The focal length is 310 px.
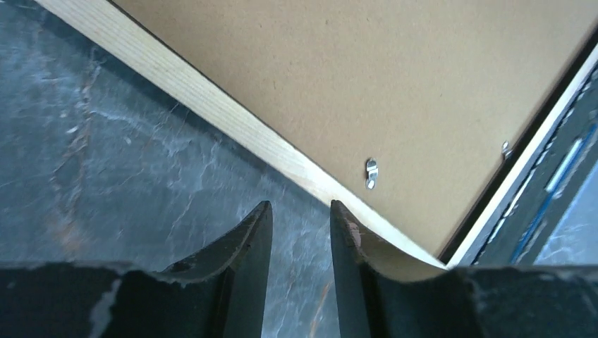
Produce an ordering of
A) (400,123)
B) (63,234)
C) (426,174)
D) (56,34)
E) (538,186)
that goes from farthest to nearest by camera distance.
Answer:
(538,186) → (426,174) → (400,123) → (63,234) → (56,34)

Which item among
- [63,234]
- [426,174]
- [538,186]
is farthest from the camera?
[538,186]

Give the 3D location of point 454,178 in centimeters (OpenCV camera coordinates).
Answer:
(12.3, 0.7, 24.8)

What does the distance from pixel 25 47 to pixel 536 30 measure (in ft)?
1.081

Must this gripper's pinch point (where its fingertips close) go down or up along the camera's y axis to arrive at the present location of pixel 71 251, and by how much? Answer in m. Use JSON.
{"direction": "down", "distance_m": 0.021}

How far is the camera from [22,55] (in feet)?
0.392

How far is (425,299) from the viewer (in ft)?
0.132

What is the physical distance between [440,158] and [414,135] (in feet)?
0.121

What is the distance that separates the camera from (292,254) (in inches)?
8.20

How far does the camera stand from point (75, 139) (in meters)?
0.135

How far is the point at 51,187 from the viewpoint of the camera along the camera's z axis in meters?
0.136

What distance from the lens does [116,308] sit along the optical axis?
32mm

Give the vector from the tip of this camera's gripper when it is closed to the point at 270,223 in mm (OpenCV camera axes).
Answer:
(-12, 5, -18)

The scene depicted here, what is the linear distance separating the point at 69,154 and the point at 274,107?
9.7 cm

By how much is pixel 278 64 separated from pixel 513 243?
13.45 inches

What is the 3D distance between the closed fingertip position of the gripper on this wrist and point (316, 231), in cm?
6.9

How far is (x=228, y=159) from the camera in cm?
16.9

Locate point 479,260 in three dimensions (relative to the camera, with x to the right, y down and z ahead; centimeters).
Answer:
(18.8, 9.7, 32.3)

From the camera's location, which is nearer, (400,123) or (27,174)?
(27,174)

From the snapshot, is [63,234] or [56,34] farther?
[63,234]

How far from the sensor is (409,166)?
0.722 feet

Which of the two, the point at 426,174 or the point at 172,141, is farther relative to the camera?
the point at 426,174

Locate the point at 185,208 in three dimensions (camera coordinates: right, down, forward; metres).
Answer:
(-0.065, 0.021, 0.166)

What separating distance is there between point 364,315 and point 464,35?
214 mm

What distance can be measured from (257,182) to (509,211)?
28.9 centimetres

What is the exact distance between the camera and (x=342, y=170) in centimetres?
19.4

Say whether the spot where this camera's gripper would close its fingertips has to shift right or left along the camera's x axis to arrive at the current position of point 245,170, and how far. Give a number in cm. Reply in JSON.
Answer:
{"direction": "left", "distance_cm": 3.1}
